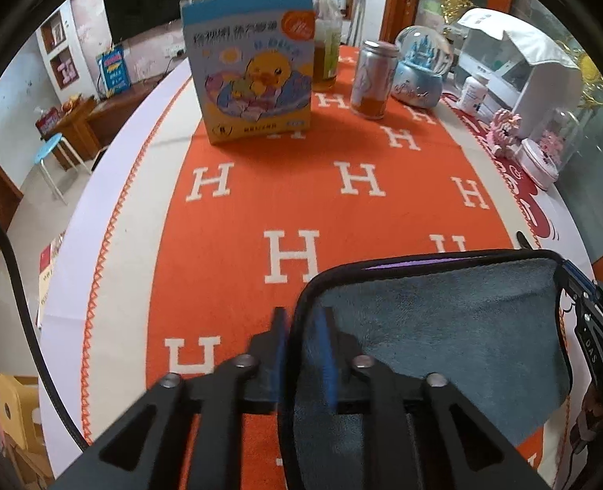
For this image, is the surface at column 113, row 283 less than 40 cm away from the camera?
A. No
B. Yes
B
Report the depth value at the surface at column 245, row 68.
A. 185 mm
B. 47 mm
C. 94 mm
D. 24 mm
A
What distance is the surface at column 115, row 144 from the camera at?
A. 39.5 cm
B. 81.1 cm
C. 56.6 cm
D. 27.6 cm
D
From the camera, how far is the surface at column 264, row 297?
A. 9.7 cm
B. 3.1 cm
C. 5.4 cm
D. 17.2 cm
D
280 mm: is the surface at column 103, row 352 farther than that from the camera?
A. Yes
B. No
B
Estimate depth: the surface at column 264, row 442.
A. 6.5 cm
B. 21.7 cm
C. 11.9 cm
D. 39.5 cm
C
